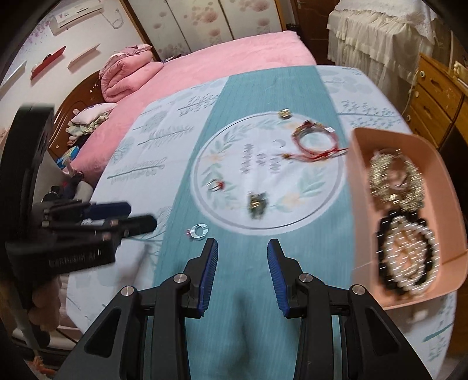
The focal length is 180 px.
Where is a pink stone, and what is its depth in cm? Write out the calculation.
Pixel: (198, 231)
Edge pixels: (190, 237), (207, 226)
Size in pixels = √((207 − 190)² + (237 − 226)²) = 20 px
Actual size ≈ 2.3 cm
Distance = focal length × actual size / size in pixels = 180 × 2.3 / 20 = 20.7 cm
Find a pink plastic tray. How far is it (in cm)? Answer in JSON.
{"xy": [363, 181], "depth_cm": 12.6}
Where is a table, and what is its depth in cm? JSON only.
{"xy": [249, 307], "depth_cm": 14.5}
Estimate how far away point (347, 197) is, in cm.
16.9
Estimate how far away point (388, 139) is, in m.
0.146
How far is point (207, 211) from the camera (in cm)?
20.7
